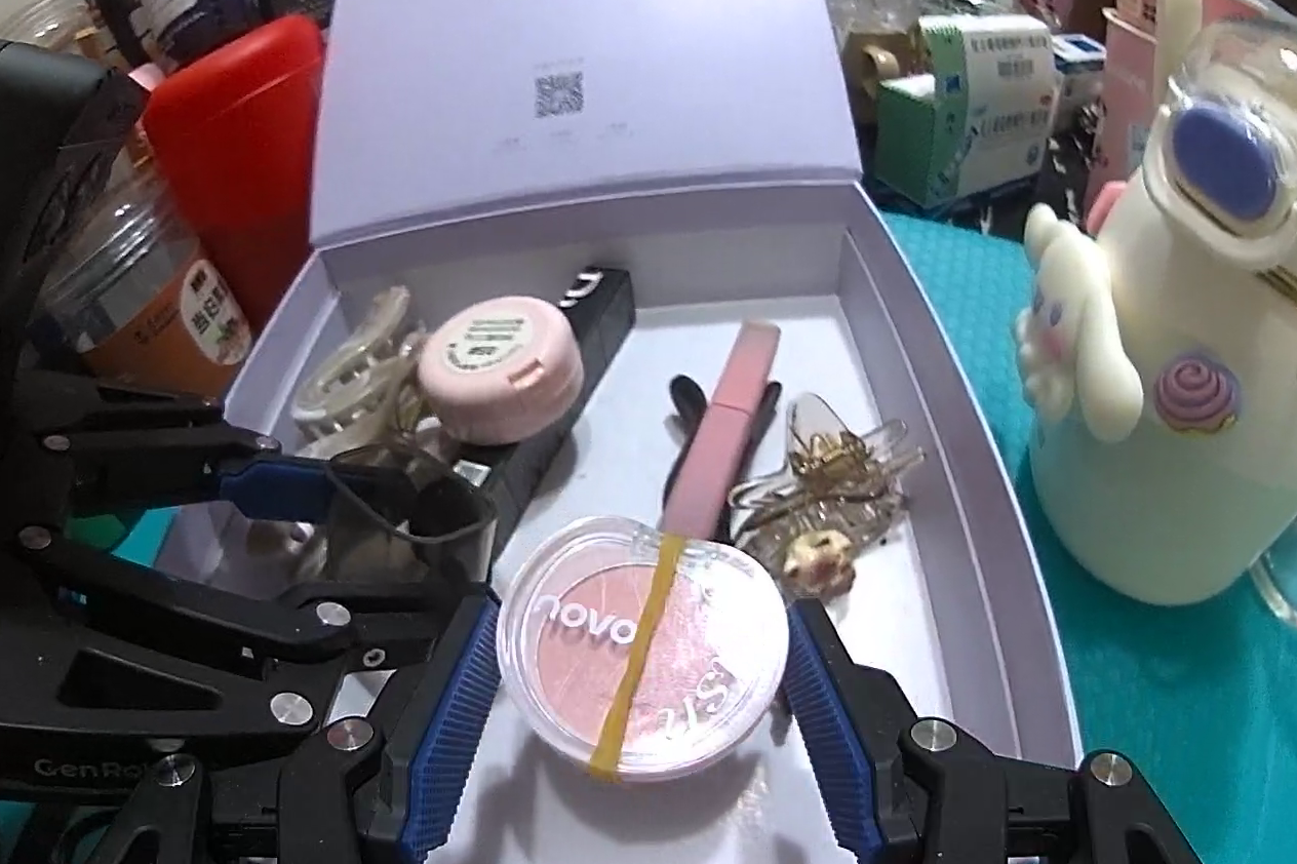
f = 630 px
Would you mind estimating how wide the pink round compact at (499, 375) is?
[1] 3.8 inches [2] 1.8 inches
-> 2
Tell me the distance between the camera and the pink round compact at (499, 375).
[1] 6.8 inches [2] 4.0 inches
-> 1
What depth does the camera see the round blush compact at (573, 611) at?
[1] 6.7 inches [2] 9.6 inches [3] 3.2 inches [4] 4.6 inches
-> 4
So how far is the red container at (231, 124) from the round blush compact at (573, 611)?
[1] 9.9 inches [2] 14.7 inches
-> 1
